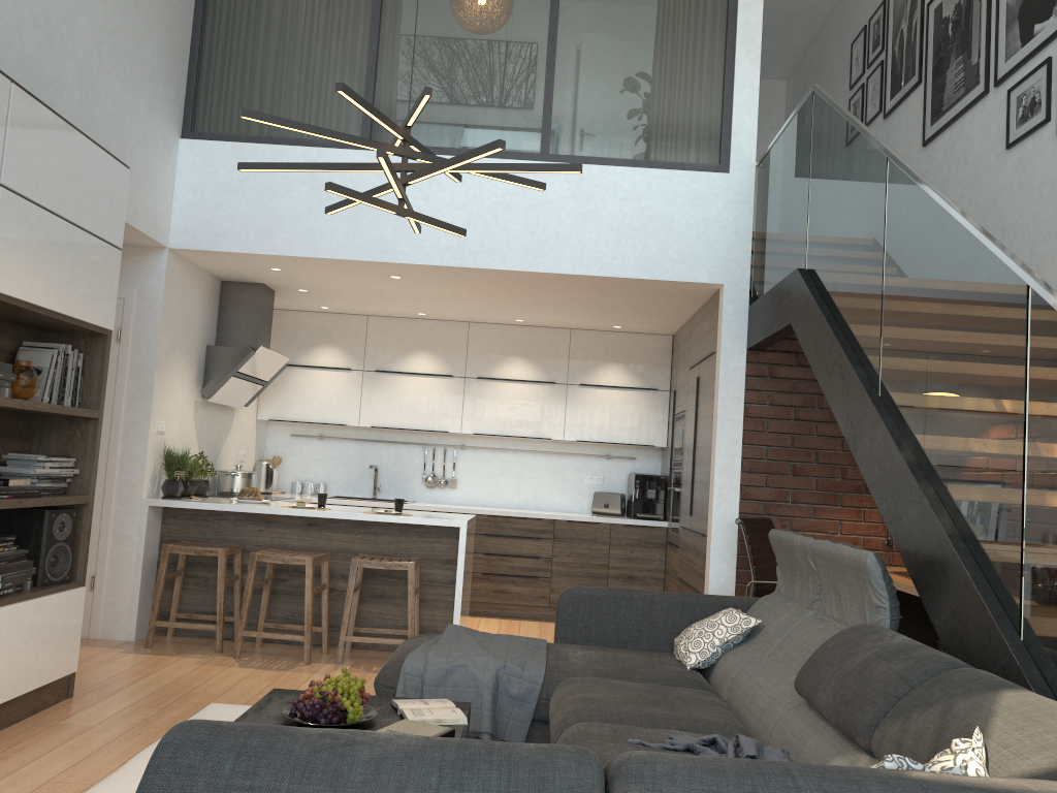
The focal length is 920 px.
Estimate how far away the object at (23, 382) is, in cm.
384.4
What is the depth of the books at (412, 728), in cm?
271.5
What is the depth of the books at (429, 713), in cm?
303.8
